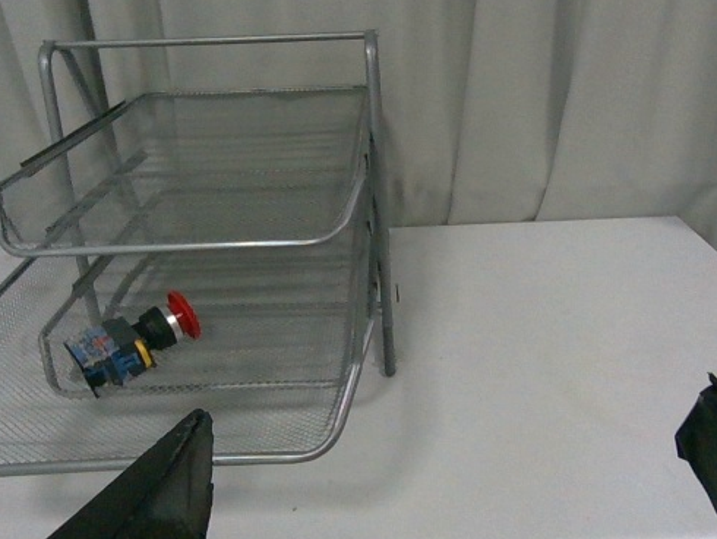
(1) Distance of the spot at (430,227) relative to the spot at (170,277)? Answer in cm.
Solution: 32.7
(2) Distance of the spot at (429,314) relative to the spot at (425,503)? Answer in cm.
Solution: 22.8
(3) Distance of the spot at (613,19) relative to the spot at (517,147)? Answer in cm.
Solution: 16.6
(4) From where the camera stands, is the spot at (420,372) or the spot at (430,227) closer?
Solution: spot at (420,372)
